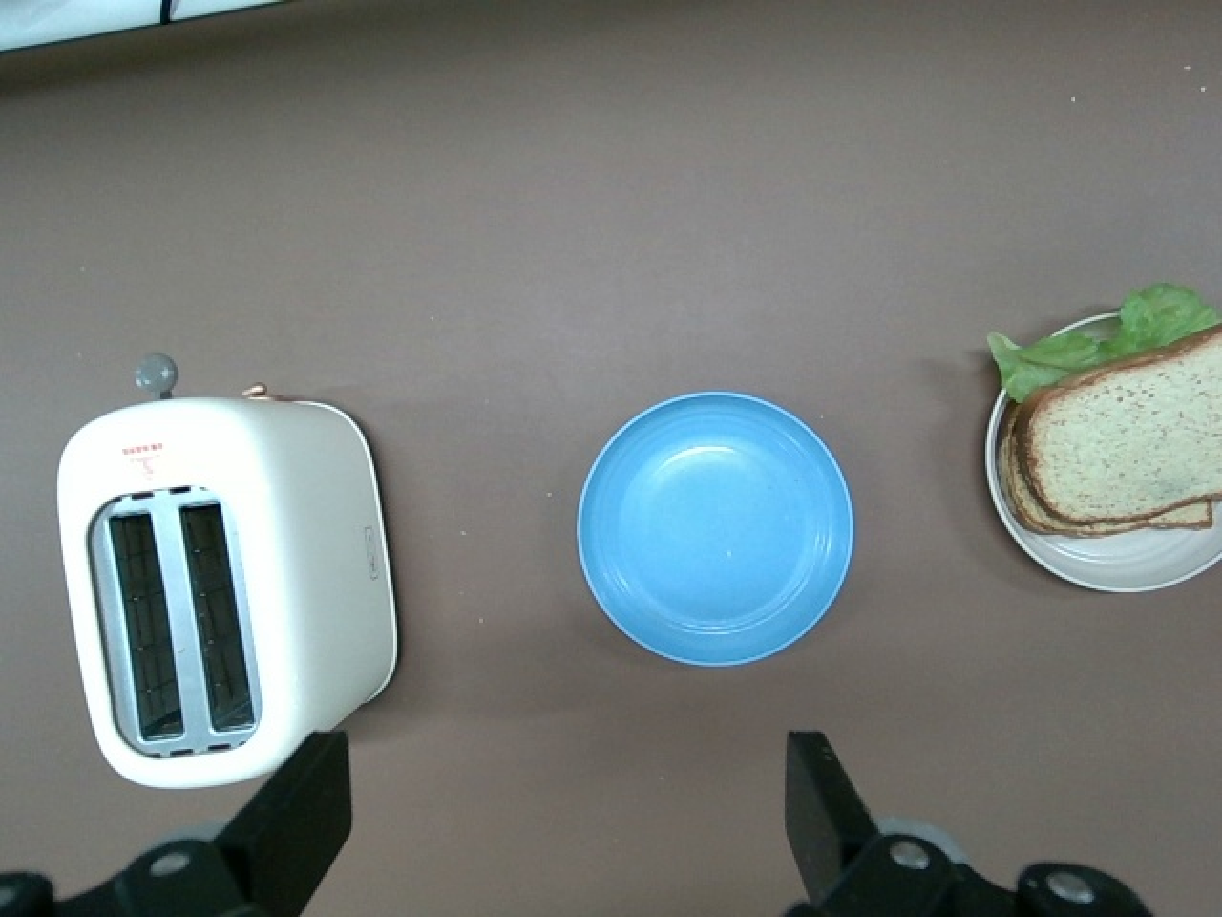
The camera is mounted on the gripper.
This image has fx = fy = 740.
Compared with the blue plate at (715, 516), the bread slice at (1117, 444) sits to the right in the photo.
Carrying the blue plate at (715, 516) to the toaster means a horizontal move to the left in the frame.
